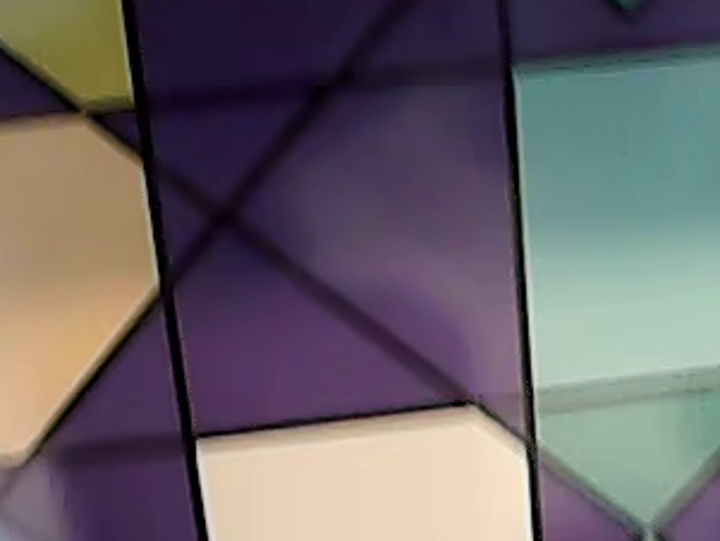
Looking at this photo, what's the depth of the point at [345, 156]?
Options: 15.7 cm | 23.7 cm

23.7 cm

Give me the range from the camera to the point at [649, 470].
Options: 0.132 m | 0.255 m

0.255 m

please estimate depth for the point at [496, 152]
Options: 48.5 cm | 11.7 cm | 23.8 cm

23.8 cm

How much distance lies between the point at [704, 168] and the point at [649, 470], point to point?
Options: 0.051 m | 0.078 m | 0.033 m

0.051 m

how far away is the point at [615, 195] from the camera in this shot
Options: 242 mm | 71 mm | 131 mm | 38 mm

242 mm

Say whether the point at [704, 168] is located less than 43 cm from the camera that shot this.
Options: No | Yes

Yes

